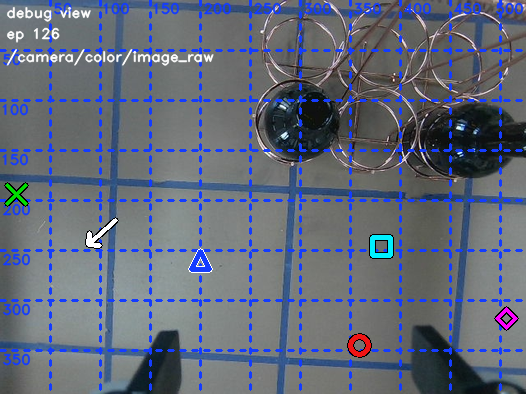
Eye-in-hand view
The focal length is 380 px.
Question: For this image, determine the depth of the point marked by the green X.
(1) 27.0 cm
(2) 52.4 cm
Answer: (2)

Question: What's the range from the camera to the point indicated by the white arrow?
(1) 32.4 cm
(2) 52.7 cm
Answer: (2)

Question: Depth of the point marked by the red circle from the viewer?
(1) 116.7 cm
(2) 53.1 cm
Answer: (2)

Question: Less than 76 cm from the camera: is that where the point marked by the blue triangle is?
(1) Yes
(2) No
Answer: (1)

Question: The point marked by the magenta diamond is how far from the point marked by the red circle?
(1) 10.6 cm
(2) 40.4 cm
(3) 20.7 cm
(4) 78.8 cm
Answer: (3)

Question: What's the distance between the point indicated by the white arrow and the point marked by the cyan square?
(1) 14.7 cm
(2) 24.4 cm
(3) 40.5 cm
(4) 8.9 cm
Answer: (3)

